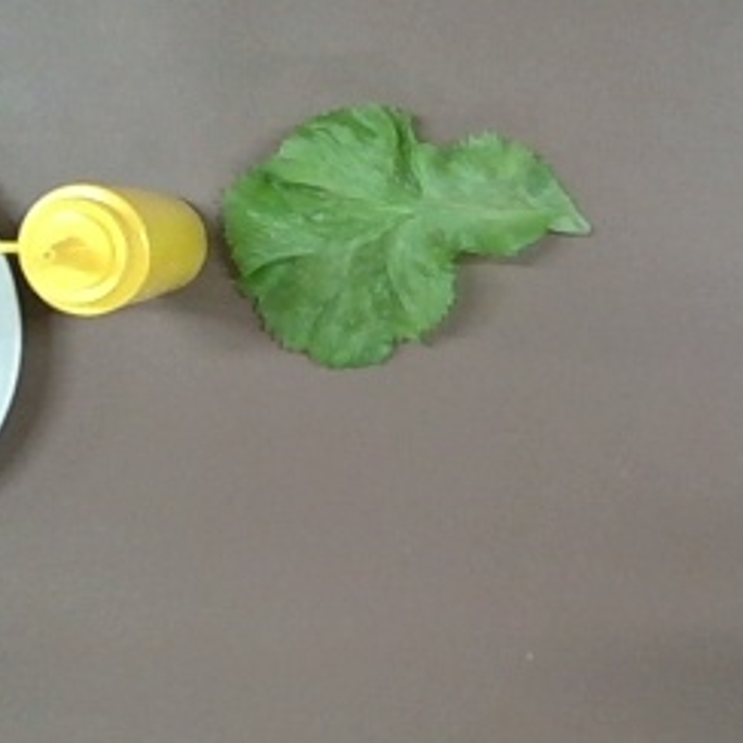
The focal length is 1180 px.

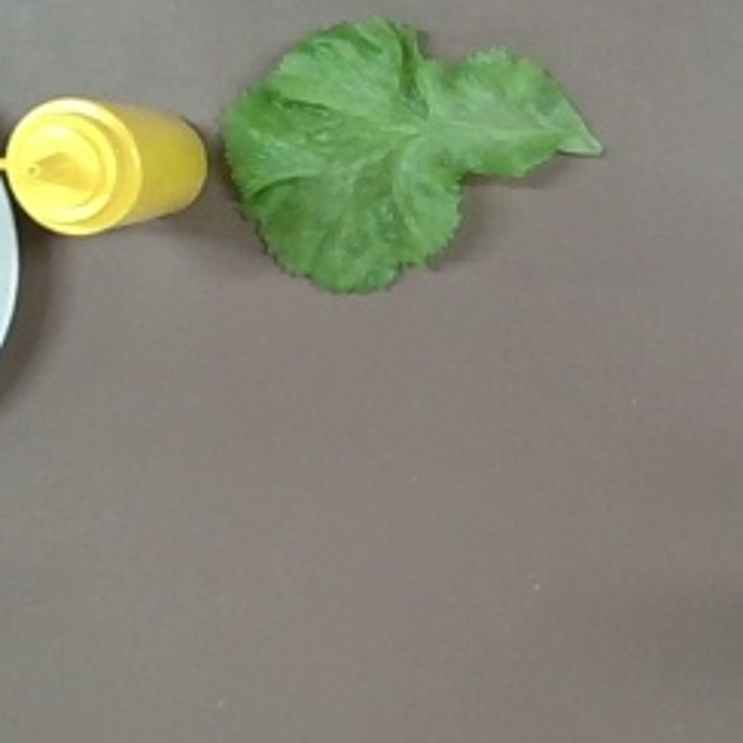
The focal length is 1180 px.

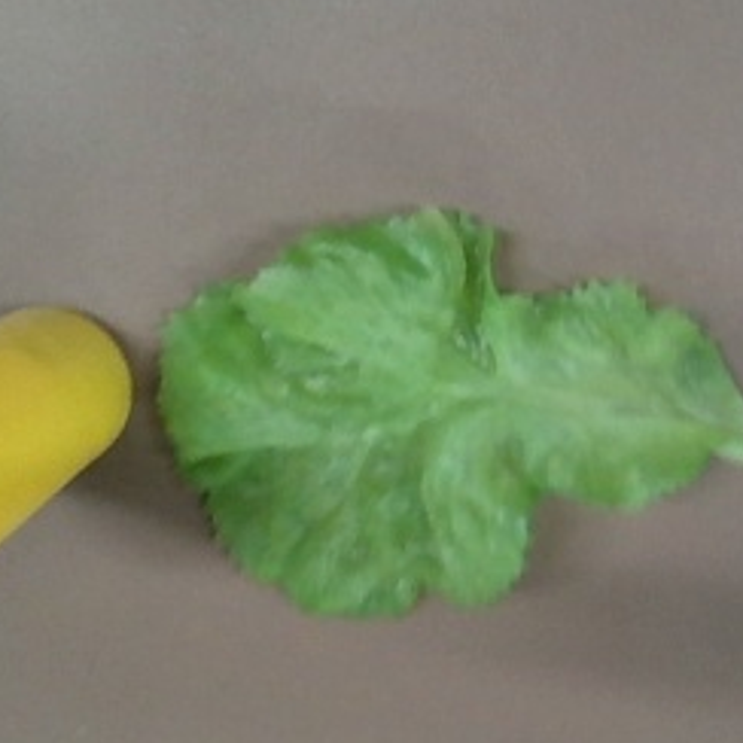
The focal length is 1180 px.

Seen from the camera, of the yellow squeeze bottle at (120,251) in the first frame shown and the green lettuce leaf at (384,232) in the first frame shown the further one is the green lettuce leaf.
